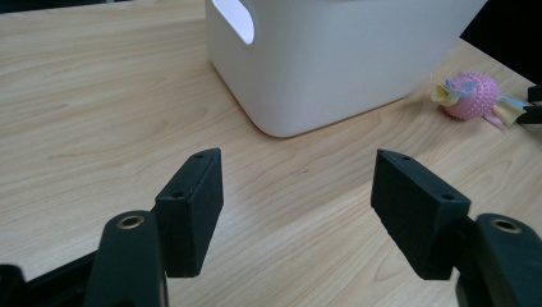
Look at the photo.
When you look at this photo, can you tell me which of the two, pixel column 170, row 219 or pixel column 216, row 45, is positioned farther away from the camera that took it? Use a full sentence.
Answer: Of pixel column 170, row 219 and pixel column 216, row 45, the one with the larger depth is pixel column 216, row 45.
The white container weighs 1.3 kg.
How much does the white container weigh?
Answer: 1.3 kg
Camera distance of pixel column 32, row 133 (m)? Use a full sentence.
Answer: The depth of pixel column 32, row 133 is 0.237 meters.
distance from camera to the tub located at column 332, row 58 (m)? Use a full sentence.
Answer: The z-distance from the camera to the tub located at column 332, row 58 is 0.210 meters.
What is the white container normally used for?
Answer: It is normally used for storing or carrying things.
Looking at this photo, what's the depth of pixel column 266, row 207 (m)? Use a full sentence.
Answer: As far as I can tell, pixel column 266, row 207 is 0.237 meters from the camera.
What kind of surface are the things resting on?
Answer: They are resting on a light surface with a wood-grain pattern.
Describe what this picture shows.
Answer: A black two-fingered gripper is open over a wood-grain surface, with part of a white container behind it and a pink bumpy ball with pale fabric-like ends off to the right.
